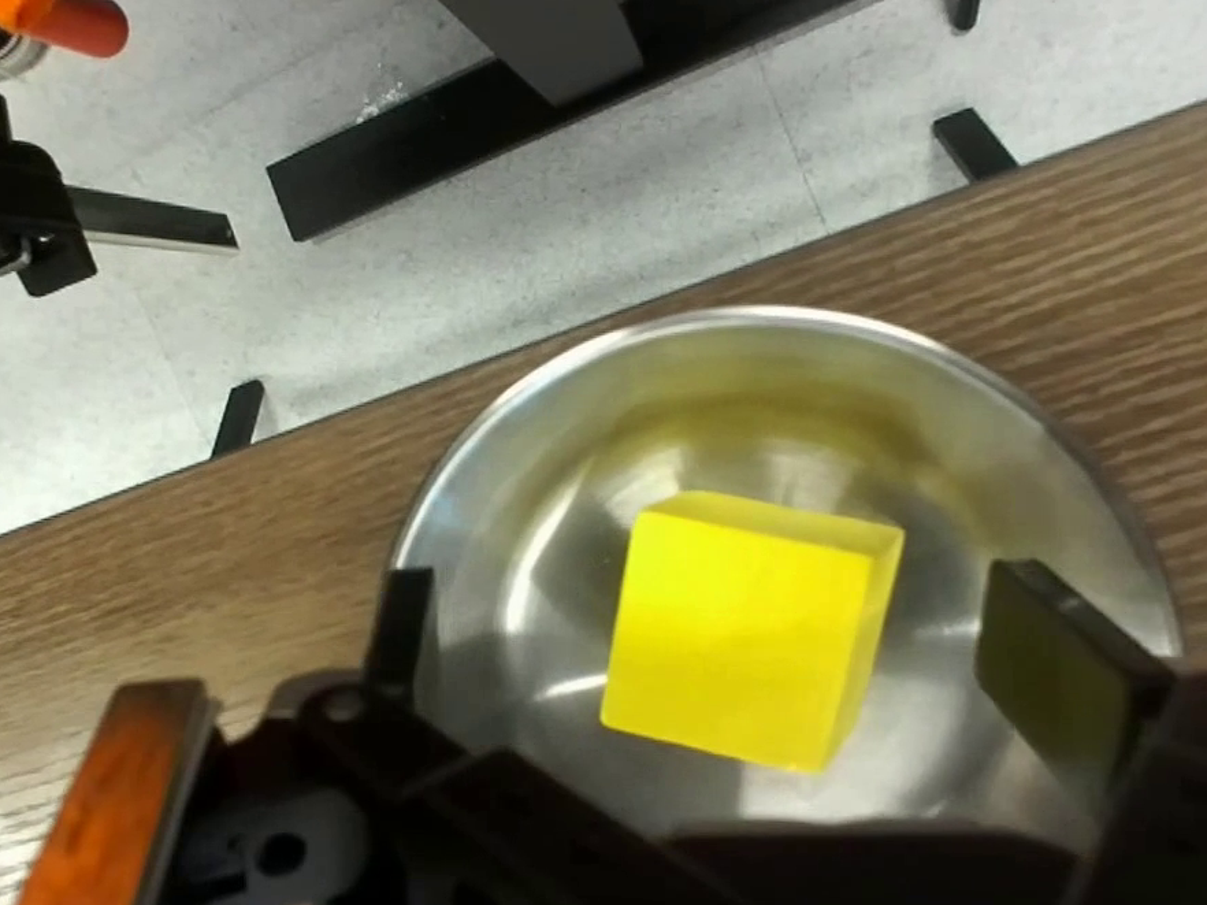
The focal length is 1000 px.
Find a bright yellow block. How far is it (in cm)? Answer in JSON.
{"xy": [756, 593], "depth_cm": 16.8}
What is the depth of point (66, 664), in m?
0.23
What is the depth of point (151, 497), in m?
0.22
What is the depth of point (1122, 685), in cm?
12.5
